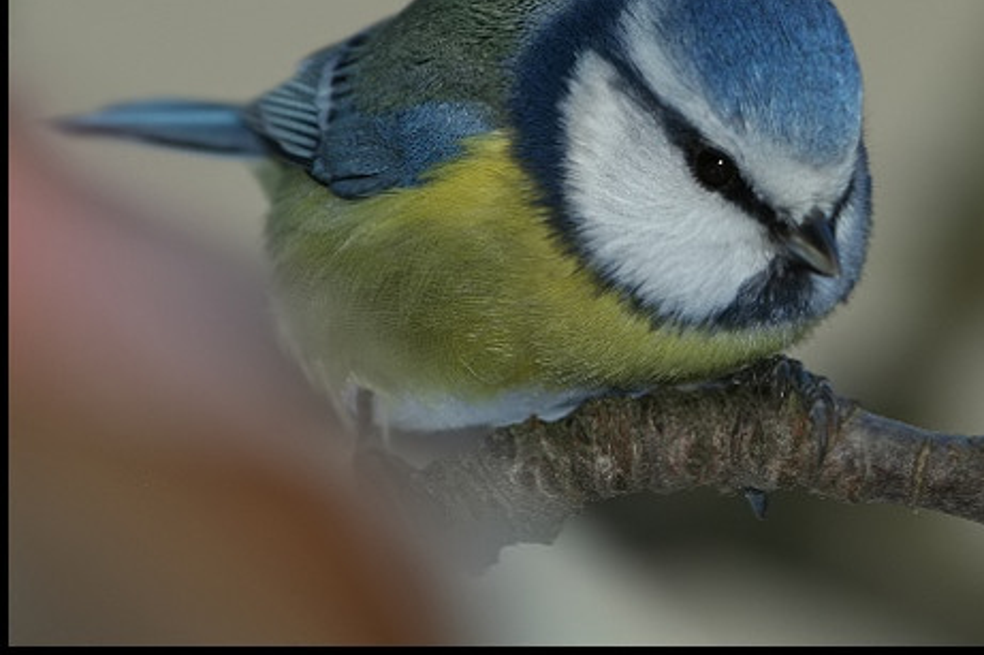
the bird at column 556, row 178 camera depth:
27.5 cm.
